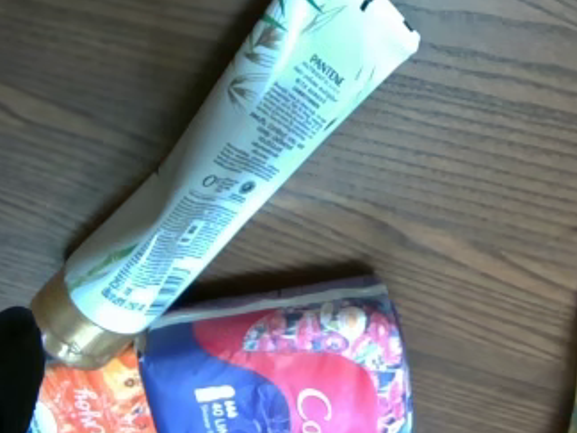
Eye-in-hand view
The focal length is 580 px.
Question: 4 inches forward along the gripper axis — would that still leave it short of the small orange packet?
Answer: yes

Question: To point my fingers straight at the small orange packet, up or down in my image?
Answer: down

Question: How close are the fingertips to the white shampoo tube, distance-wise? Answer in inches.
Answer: about 6.3 inches

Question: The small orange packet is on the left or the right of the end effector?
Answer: left

